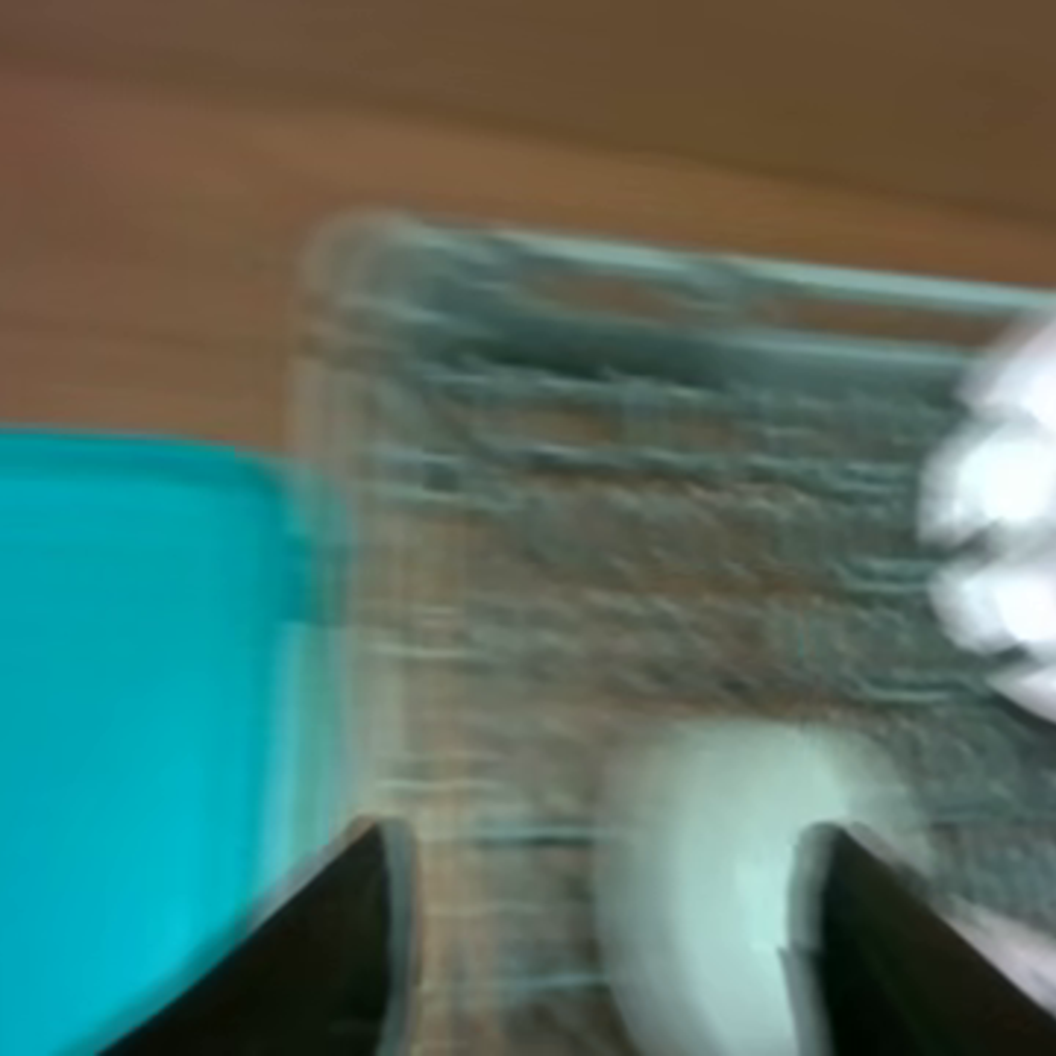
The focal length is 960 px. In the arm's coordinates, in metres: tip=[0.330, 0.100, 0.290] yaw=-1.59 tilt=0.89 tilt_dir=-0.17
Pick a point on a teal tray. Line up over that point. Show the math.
Teal tray: at (7, 743)
Going straight down, the gripper lands at: (454, 946)
Error right in the picture ≈ -0.176 m
Error up in the picture ≈ 0.069 m
Picture right, in the arm's axes = (cos(yaw), sin(yaw)) = (cos(-1.59), sin(-1.59)) = (-0.019, -1.000)
Picture up, in the arm's axes = (-sin(yaw), cos(yaw)) = (1.000, -0.019)
Move = error right × picture right + error up × picture up = -0.176 × (-0.019, -1.000) + 0.069 × (1.000, -0.019) = (0.072, 0.175) m
Goal = tip + move = (0.330, 0.100) + (0.072, 0.175) = (0.402, 0.275) m
Length of the move = √(0.072² + 0.175²) = 0.189 m
Lined up to begin with (within 0.02 m)? 0.189 ≥ 0.02, so no
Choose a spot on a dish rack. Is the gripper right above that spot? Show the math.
Dish rack: at (626, 426)
Going straight down, the gripper lands at: (454, 946)
Error right in the picture ≈ 0.064 m
Error up in the picture ≈ 0.228 m
Picture right, in the arm's axes = (cos(yaw), sin(yaw)) = (cos(-1.59), sin(-1.59)) = (-0.019, -1.000)
Picture up, in the arm's axes = (-sin(yaw), cos(yaw)) = (1.000, -0.019)
Move = error right × picture right + error up × picture up = 0.064 × (-0.019, -1.000) + 0.228 × (1.000, -0.019) = (0.227, -0.068) m
Goal = tip + move = (0.330, 0.100) + (0.227, -0.068) = (0.557, 0.032) m
Length of the move = √(0.227² + (-0.068)²) = 0.237 m
Lined up (within 0.02 m)? 0.237 ≥ 0.02, so no
